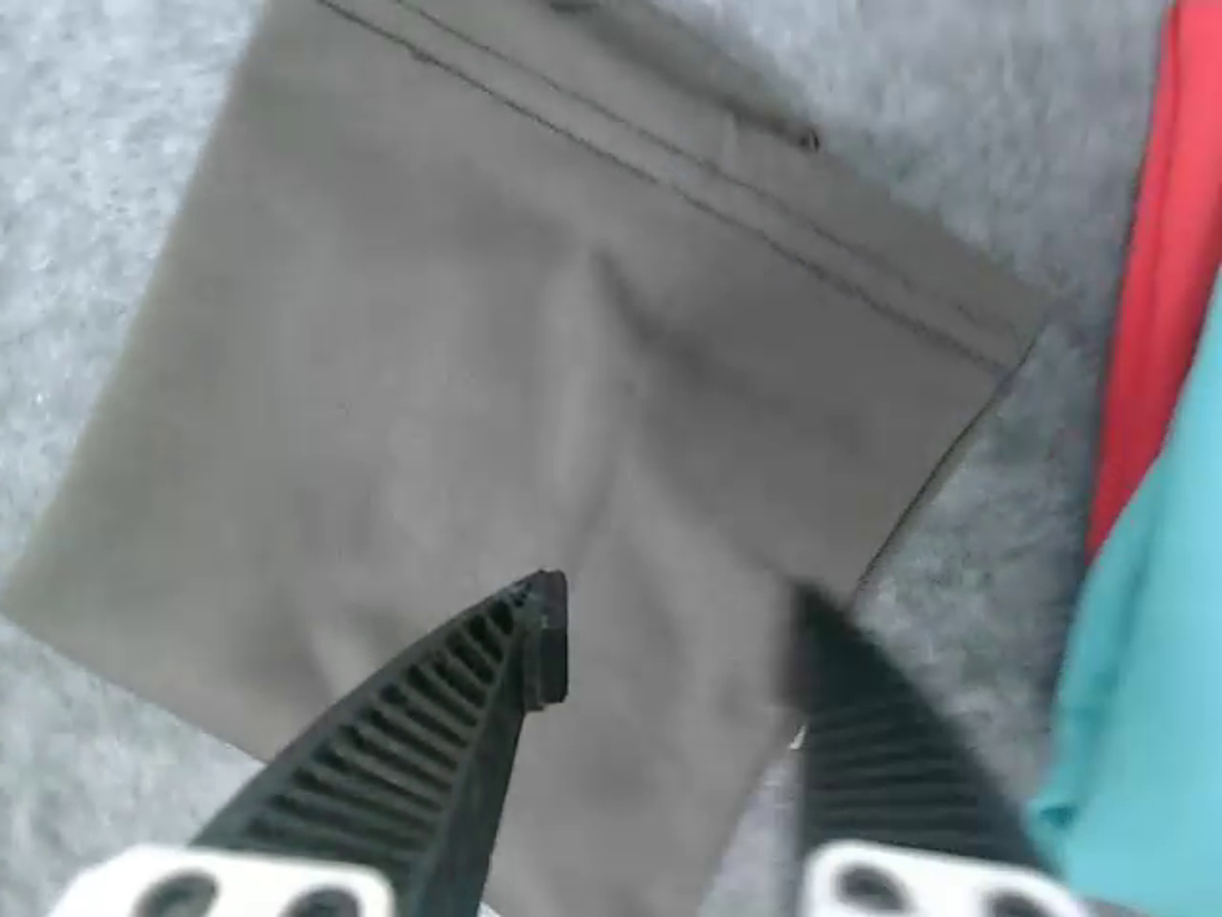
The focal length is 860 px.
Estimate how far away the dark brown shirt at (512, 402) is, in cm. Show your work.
Real span: about 16.8 cm
Endpoints: (341, 694), (721, 50)
Span in pixels = sqrt((721 - 341)^2 + (694 - 50)^2) = 748 px
Distance = focal length * real span / span in pixels = 860 * 16.8 / 748 = 19.3 cm
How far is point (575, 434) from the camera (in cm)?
19.3
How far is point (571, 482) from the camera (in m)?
0.19
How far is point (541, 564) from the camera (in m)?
0.20
